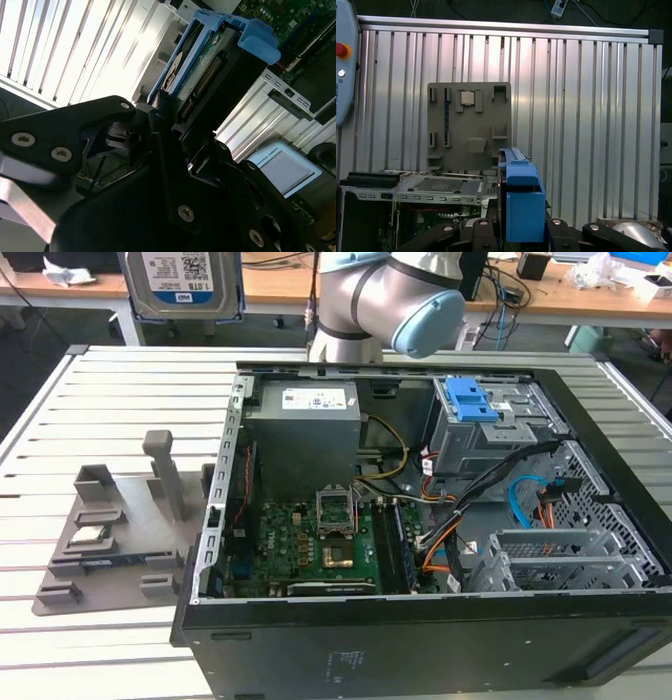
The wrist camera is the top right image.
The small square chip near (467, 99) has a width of 3.2 cm.
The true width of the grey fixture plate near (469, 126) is 20.9 cm.
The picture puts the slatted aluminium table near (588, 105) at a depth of 53.3 cm.
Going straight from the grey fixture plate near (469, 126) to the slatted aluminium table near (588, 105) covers 30.8 cm.
